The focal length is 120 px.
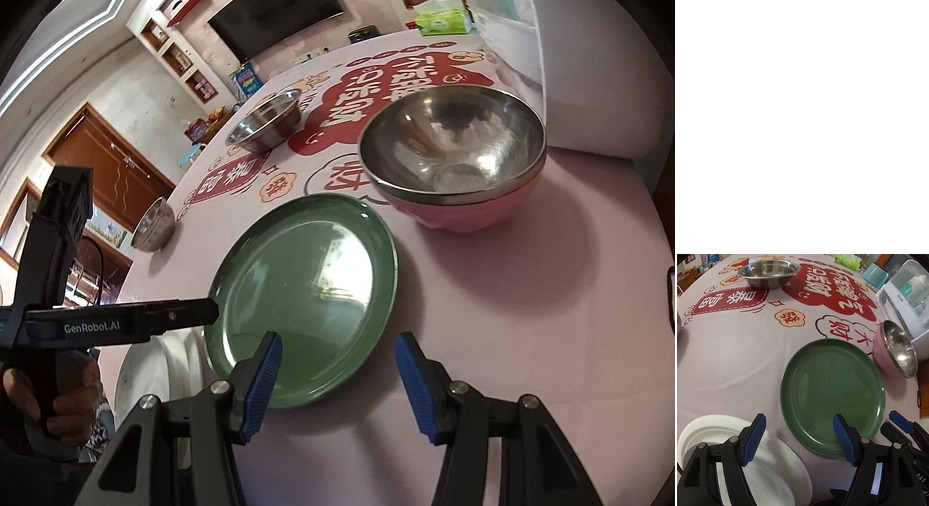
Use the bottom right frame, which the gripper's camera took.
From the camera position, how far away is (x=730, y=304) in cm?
18.4

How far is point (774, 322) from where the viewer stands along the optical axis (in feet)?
0.617

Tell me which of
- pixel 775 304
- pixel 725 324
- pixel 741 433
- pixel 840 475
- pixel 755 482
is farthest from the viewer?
pixel 775 304

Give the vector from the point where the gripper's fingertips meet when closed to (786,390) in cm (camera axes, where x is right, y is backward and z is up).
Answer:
(-1.5, -2.2, 2.8)

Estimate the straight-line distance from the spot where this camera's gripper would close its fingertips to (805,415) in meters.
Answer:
0.027

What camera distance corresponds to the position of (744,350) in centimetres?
16.5

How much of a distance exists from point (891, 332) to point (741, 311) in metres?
0.299

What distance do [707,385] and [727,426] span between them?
0.243ft

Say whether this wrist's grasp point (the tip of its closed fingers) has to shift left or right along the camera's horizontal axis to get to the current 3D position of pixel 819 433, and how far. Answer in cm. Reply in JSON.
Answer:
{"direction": "right", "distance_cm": 2.9}

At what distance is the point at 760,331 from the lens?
0.178 meters

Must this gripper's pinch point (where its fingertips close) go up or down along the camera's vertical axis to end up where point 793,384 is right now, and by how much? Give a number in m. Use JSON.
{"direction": "up", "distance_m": 0.036}

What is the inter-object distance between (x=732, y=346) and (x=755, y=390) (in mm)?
84

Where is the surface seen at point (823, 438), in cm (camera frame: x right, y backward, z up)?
(2.8, -14.8, -7.9)

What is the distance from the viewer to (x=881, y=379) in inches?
6.97

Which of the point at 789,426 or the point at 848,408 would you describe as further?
the point at 848,408

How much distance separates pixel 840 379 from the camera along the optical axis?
6.92 inches

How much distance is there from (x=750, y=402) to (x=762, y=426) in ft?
0.185

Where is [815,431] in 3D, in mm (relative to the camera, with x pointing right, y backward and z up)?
(18, -150, -69)

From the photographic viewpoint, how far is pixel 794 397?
0.156 metres

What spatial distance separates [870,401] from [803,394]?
0.374ft

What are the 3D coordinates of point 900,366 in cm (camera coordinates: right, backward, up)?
(15.6, -14.3, 2.4)

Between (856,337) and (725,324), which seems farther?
(856,337)

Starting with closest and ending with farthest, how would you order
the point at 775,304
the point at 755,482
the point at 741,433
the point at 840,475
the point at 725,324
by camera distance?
the point at 741,433 < the point at 755,482 < the point at 840,475 < the point at 725,324 < the point at 775,304

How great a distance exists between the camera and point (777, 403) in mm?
155

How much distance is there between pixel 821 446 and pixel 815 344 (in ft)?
0.467

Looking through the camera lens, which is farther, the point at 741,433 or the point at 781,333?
the point at 781,333

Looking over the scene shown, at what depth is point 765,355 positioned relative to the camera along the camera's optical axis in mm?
169
